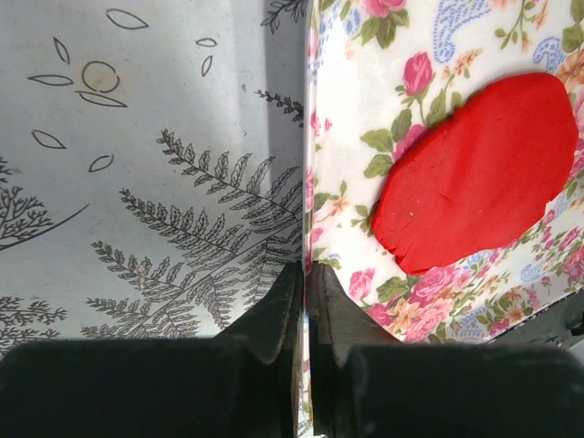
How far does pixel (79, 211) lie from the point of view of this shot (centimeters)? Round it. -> I'd estimate 11 cm.
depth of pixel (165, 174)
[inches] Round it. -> About 4 in from the camera.
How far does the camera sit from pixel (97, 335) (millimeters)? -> 132 mm or so.
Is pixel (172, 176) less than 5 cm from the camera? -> Nope
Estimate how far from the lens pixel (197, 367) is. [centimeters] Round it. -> It's 3 cm away.
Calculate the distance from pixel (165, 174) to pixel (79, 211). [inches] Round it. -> Around 1 in, point to point.
